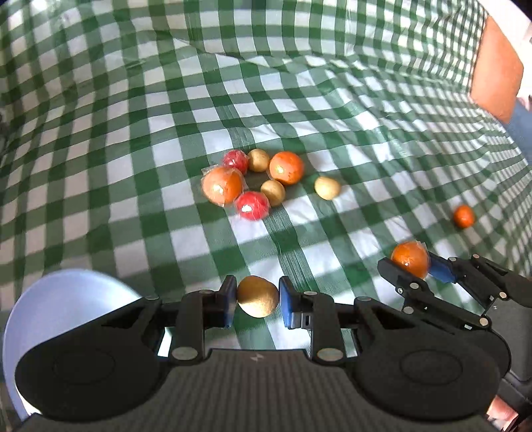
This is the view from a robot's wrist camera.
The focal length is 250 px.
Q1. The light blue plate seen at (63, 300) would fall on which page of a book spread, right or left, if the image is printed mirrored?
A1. Right

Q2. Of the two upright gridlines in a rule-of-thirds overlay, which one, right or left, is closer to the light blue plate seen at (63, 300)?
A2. Left

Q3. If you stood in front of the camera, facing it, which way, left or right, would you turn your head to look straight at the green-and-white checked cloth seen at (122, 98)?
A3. Right

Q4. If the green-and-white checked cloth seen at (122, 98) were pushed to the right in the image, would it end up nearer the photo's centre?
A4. Yes

